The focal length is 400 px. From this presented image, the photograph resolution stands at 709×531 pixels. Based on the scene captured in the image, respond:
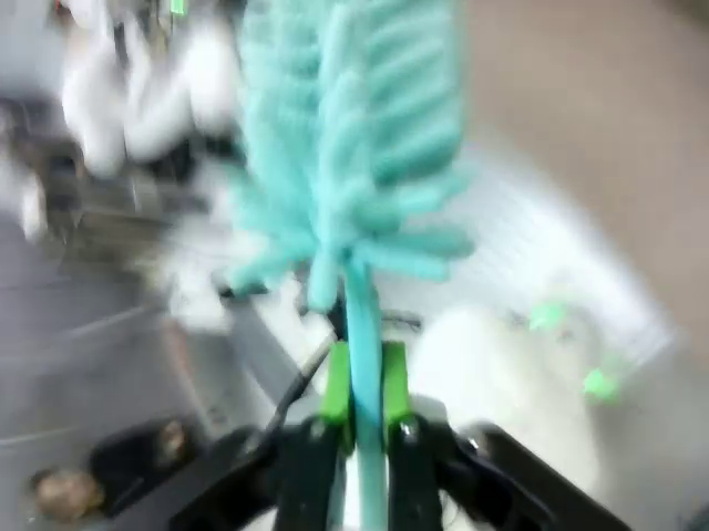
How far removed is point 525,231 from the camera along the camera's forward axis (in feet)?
2.256

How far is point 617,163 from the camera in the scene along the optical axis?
45.5cm

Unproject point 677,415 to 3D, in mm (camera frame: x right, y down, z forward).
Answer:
(557, 245, 494)

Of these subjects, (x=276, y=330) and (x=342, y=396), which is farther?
(x=276, y=330)

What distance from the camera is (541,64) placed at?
0.510 meters

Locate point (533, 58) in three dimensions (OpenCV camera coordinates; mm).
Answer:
(279, -334, 515)

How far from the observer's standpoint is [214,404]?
85.7 centimetres

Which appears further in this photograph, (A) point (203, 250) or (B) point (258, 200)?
(A) point (203, 250)

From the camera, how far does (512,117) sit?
55.0 cm

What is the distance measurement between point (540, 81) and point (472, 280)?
394mm

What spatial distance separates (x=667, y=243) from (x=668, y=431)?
0.349 metres

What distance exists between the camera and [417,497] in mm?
76

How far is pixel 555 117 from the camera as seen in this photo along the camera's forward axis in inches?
19.96

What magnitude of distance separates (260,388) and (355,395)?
948 millimetres

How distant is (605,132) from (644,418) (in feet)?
1.580

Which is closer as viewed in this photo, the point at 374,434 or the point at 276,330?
the point at 374,434

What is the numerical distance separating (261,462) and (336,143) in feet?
0.271

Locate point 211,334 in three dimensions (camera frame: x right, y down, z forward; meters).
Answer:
(-0.391, 0.168, 1.040)

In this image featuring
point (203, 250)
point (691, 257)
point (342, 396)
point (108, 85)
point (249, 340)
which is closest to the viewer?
point (342, 396)

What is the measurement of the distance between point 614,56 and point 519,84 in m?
0.163

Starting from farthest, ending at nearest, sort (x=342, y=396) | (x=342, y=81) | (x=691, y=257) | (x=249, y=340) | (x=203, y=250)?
1. (x=203, y=250)
2. (x=249, y=340)
3. (x=691, y=257)
4. (x=342, y=396)
5. (x=342, y=81)

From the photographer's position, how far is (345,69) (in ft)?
0.308

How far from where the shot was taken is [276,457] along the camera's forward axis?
94 mm
